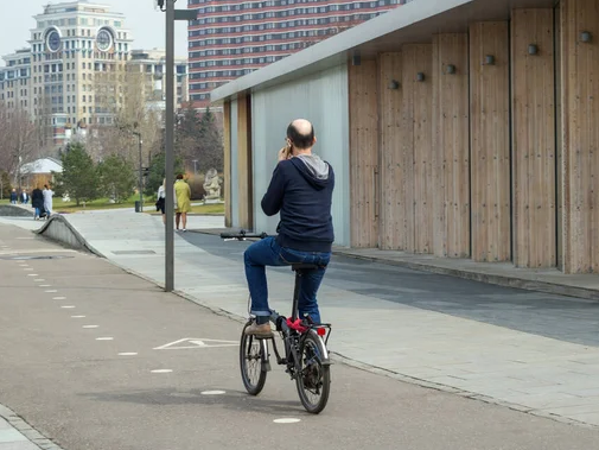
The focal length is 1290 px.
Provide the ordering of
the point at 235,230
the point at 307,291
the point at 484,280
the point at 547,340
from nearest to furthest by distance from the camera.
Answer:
the point at 307,291 < the point at 547,340 < the point at 484,280 < the point at 235,230

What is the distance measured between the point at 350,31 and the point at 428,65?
1.65 meters

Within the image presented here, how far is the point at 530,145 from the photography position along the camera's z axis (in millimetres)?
19653

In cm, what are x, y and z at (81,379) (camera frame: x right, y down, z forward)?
(-165, 116, 969)

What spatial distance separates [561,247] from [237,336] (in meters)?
7.88

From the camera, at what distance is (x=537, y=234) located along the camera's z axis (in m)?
19.6

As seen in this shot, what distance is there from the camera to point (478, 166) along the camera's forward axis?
70.1ft

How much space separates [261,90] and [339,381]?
26.8m

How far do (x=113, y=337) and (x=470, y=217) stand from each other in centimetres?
1116

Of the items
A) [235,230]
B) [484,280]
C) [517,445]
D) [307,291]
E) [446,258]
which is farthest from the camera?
[235,230]

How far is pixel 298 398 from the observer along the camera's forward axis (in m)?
8.57

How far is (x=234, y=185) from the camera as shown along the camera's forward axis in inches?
1568

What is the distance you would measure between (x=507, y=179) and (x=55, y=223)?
2281cm

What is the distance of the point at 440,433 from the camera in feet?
23.6

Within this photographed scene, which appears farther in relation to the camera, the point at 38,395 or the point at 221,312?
the point at 221,312

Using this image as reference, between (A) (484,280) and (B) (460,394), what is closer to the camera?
(B) (460,394)

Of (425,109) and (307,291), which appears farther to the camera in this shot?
(425,109)

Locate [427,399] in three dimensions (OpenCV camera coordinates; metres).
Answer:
(0.83, 1.14, 8.40)

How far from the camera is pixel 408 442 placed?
6.99m

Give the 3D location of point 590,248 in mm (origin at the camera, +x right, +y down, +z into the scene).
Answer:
(4011, 328, 17828)

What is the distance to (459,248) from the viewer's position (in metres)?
22.6

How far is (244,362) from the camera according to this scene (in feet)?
28.8

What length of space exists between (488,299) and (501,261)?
5504 millimetres
